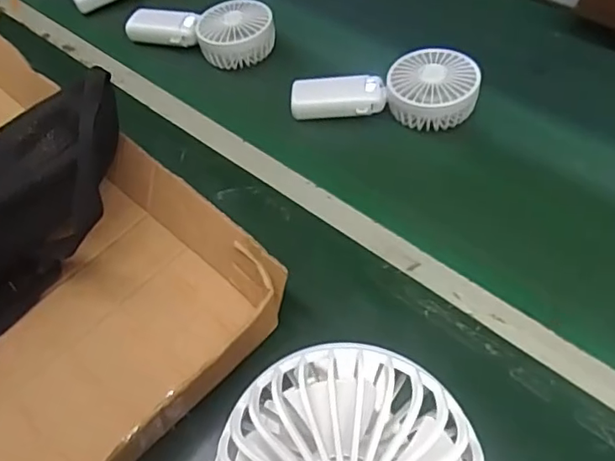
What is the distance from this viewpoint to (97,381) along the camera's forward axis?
1.356ft

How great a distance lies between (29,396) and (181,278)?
0.469 feet

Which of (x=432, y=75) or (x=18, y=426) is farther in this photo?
(x=432, y=75)

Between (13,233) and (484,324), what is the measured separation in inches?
14.84

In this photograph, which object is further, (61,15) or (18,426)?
(61,15)

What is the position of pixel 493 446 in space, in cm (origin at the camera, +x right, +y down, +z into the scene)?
(11.8, 13.8, 36.8)

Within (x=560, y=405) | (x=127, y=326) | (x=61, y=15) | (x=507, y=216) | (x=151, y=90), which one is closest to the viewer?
(x=560, y=405)

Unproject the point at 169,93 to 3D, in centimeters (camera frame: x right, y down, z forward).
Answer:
(-15.2, -14.9, 61.2)

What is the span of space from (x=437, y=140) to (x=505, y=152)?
0.210 ft

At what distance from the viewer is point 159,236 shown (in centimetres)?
48.9

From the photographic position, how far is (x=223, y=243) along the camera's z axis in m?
0.441

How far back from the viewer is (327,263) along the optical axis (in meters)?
0.462

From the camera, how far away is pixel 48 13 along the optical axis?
2.423 feet

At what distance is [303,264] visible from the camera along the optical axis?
0.459 meters

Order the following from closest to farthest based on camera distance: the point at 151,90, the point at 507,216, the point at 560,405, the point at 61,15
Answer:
the point at 560,405 → the point at 507,216 → the point at 151,90 → the point at 61,15

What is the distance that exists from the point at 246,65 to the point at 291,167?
0.171 m

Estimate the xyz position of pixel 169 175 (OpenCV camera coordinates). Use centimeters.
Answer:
(-11.6, -4.6, 46.8)

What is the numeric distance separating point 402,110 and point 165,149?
0.235m

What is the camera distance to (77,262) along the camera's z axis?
47.8 cm

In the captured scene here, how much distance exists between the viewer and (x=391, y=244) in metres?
0.484

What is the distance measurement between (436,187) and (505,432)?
0.243m

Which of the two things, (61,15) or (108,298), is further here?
(61,15)

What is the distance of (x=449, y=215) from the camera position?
53.6 centimetres
